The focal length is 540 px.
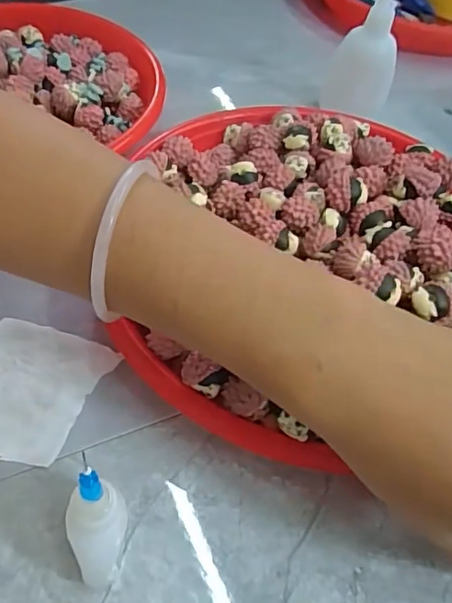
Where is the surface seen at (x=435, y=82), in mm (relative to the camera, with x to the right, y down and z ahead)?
(168, -180, 459)

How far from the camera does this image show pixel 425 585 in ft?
0.747

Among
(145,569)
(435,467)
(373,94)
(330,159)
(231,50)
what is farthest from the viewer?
(231,50)

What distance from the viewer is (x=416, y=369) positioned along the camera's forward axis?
0.570ft

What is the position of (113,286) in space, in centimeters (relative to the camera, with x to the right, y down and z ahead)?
(-4.2, -0.5, 19.3)

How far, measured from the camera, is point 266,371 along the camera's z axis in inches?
7.06

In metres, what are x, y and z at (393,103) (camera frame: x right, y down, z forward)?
(0.129, -0.156, 0.437)

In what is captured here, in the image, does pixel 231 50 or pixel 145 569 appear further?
pixel 231 50

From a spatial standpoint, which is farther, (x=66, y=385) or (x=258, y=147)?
(x=258, y=147)

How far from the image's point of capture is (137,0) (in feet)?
1.598

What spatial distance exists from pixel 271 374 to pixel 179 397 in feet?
0.215

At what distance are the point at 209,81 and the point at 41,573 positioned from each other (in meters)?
0.360

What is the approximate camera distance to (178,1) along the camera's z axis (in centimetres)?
49.4

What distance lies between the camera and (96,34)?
15.51 inches

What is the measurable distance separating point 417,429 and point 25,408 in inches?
6.62

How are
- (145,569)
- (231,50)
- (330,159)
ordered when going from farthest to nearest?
(231,50)
(330,159)
(145,569)

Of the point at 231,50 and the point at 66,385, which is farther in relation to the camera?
the point at 231,50

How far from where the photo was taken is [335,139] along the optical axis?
32.2 cm

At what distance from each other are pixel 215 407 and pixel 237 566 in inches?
2.52

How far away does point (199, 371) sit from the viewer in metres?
0.228

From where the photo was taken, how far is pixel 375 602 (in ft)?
0.726

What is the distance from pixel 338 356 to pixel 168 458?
10.7 cm

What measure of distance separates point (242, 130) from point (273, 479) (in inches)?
8.43
